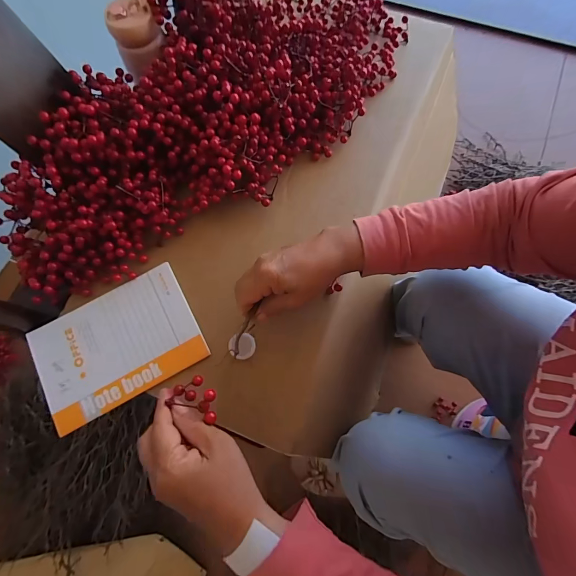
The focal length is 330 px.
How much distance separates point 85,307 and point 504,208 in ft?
1.616

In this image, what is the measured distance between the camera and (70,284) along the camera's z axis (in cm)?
43.0

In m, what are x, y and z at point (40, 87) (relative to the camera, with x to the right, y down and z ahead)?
(-0.295, -0.239, 0.390)

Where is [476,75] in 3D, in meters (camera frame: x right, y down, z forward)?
(0.653, -0.737, 1.133)

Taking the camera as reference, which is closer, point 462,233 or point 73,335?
point 462,233

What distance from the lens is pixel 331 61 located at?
1.570 feet

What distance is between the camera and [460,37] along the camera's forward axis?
1.116 m

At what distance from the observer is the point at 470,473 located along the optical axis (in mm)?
360

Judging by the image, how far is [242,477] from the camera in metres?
0.264

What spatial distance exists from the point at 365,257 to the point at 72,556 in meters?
0.793

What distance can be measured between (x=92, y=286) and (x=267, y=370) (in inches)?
10.13

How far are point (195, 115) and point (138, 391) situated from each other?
36.4 cm

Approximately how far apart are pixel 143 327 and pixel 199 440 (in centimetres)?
20.1

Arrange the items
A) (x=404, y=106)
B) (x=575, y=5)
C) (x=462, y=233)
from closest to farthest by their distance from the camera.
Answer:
(x=462, y=233) → (x=404, y=106) → (x=575, y=5)

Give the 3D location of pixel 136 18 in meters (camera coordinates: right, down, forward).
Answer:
(-0.194, -0.346, 0.419)

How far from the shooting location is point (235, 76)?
43.1cm

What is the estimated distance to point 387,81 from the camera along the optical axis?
53.0cm

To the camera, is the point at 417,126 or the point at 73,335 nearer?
the point at 73,335

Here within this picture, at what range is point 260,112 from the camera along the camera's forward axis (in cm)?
43.8

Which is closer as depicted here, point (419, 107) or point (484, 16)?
point (419, 107)

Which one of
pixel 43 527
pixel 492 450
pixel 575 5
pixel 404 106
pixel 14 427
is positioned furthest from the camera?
pixel 575 5

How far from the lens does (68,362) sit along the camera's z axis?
0.410m

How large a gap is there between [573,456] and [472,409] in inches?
20.52
